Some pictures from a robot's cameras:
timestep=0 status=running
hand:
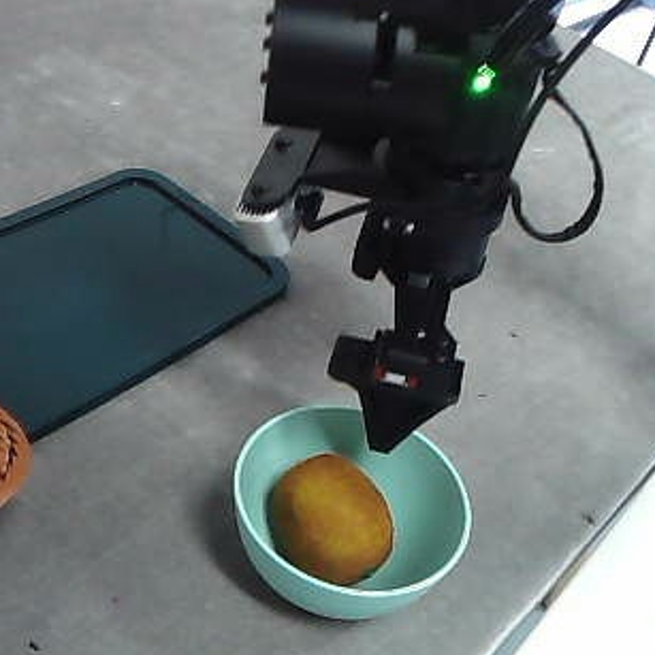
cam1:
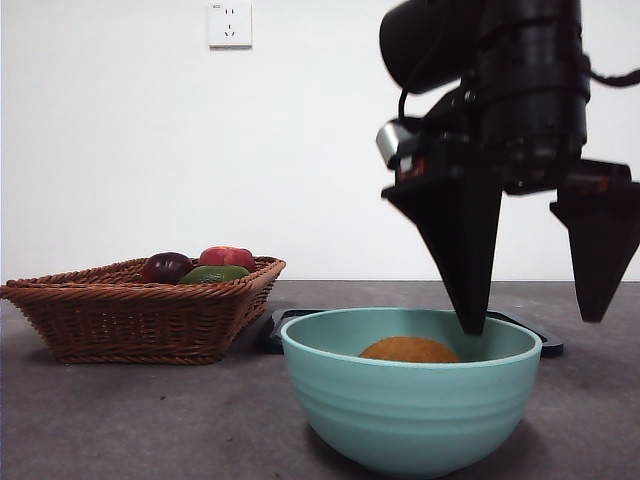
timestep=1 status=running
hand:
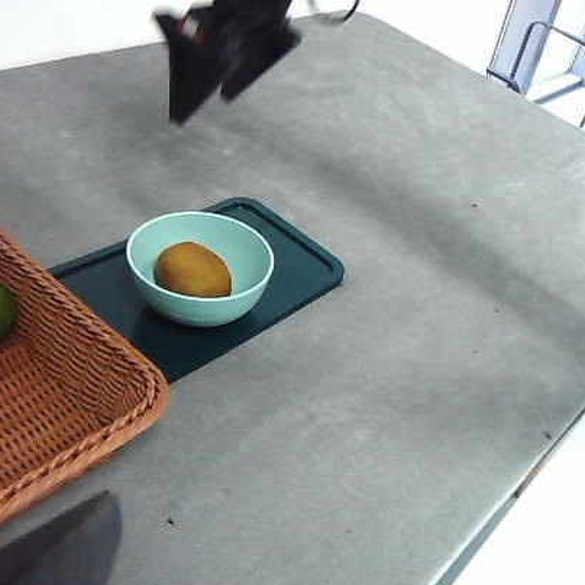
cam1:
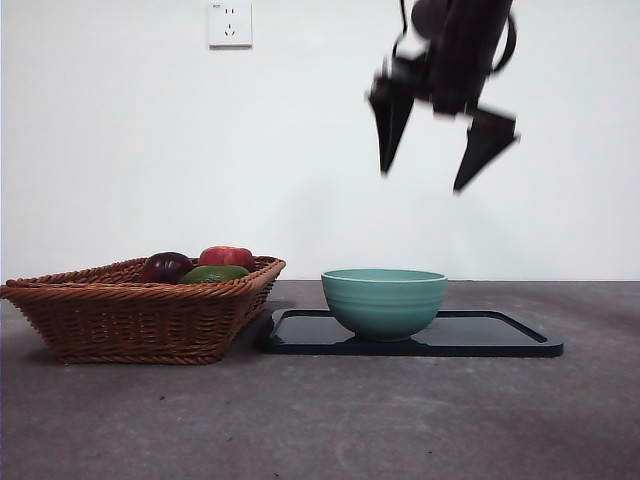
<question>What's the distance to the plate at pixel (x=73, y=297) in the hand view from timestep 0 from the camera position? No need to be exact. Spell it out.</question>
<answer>Sixty-one centimetres</answer>
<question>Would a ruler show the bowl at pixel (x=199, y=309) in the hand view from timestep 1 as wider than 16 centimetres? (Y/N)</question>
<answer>N</answer>
